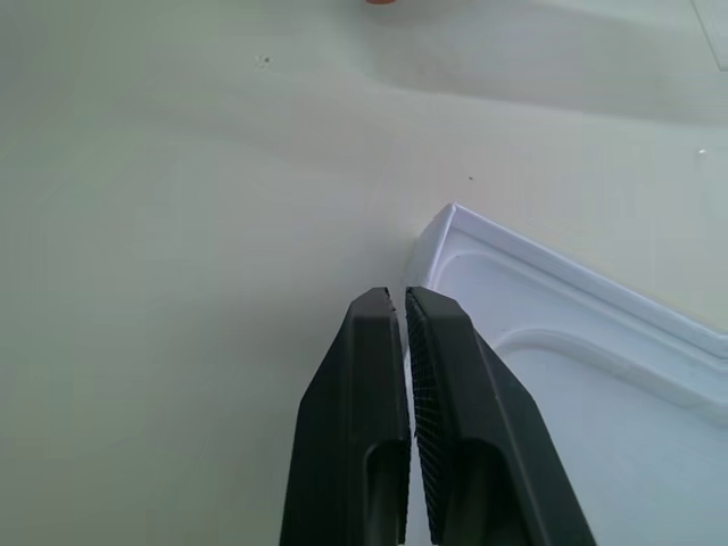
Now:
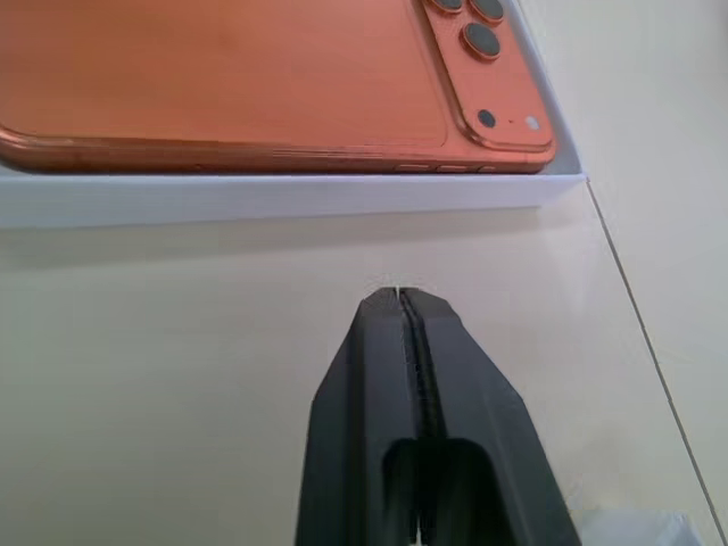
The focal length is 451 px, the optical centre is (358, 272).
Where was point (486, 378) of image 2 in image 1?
on the gripper
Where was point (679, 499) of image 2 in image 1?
out of view
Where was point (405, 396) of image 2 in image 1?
on the gripper
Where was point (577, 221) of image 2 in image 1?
out of view
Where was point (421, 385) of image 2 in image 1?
on the gripper
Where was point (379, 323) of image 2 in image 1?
on the gripper
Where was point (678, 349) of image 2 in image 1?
out of view
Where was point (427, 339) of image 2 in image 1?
on the gripper
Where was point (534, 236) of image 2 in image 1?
out of view
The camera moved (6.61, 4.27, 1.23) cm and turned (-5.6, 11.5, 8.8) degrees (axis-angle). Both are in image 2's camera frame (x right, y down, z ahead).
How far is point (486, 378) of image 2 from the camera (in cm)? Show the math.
In image 1: it moves with the camera, so can't triangulate
Depth by eye ≈ 6.7 cm
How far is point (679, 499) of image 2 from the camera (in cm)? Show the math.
In image 1: out of view, so can't triangulate
Depth by eye ≈ 16.2 cm
